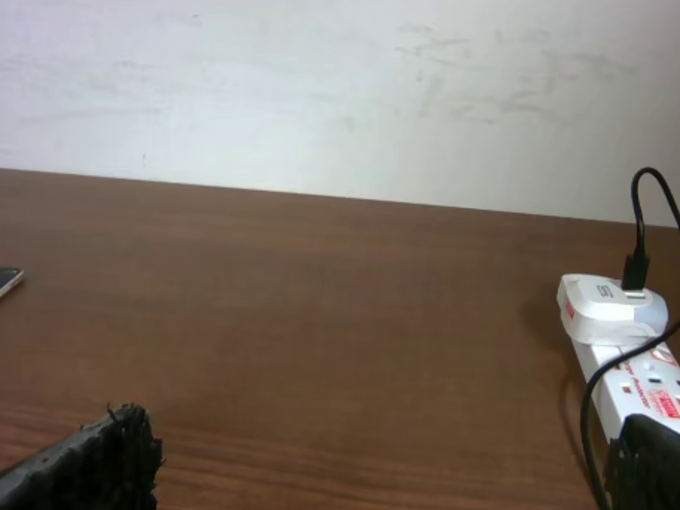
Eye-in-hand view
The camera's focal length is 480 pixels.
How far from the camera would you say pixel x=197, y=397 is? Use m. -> Depth: 0.331 meters.
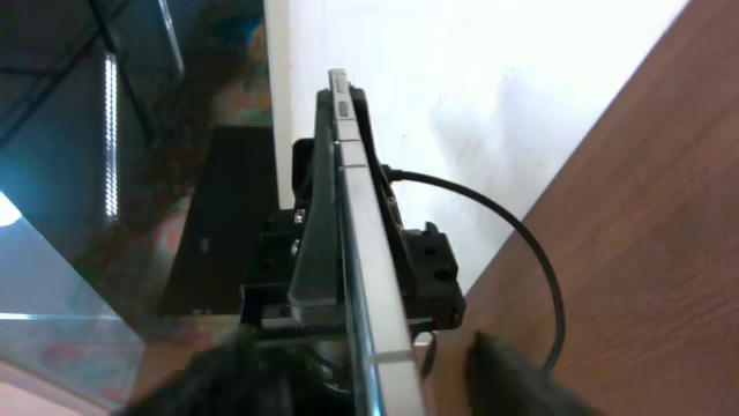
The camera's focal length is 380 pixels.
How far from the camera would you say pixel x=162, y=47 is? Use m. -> Depth: 2.455 meters.
